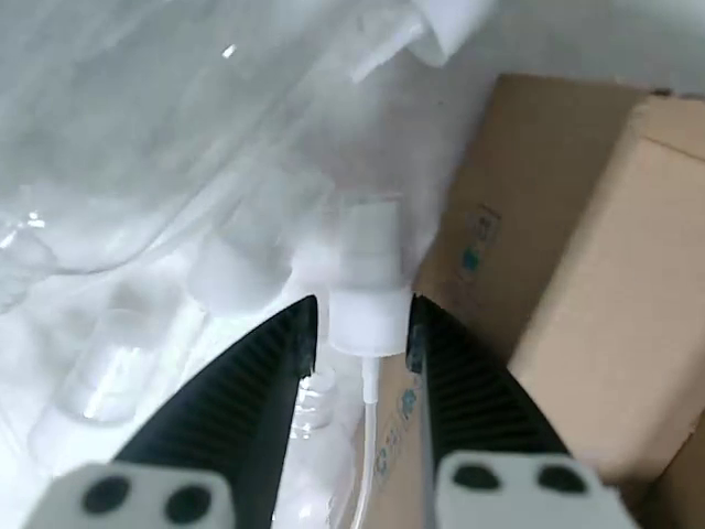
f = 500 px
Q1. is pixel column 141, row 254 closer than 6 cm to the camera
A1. no

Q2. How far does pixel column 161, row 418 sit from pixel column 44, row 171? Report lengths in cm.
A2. 7.2

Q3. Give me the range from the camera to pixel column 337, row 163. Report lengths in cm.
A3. 13.8

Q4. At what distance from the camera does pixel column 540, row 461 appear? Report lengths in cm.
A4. 8.1

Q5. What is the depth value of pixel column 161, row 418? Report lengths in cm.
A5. 9.2

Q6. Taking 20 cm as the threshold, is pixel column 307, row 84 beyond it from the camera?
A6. no

